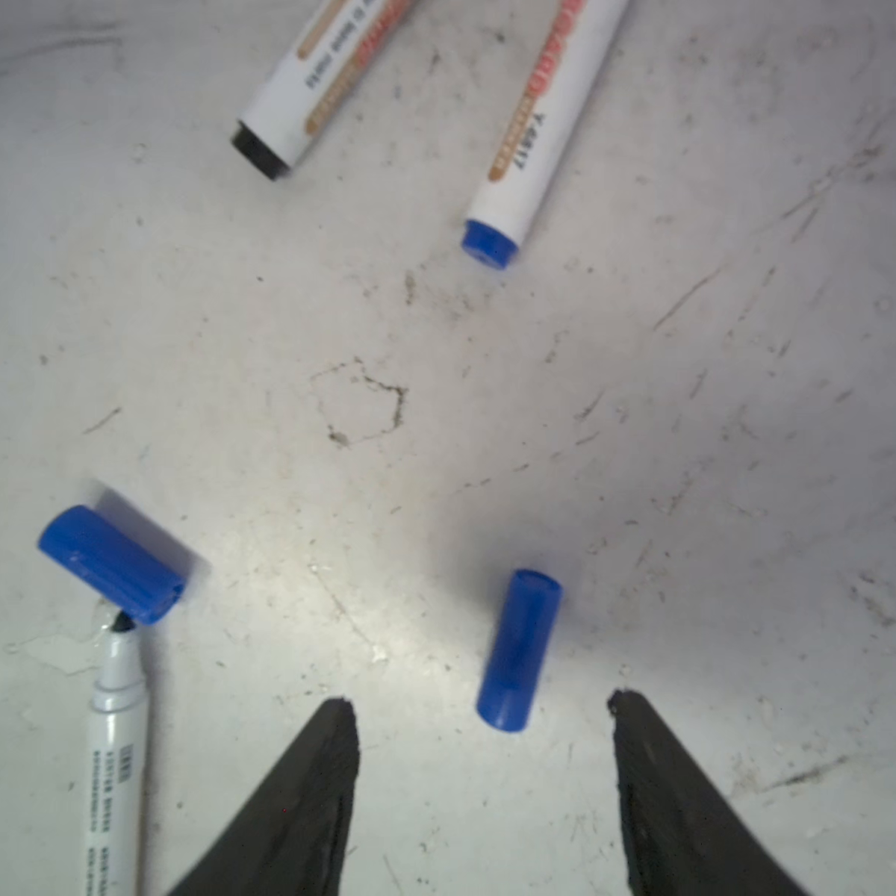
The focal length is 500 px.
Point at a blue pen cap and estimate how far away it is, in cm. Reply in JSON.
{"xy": [488, 244], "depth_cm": 11.3}
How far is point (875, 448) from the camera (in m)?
0.120
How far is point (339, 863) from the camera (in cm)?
8.5
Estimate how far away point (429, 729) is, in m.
0.136
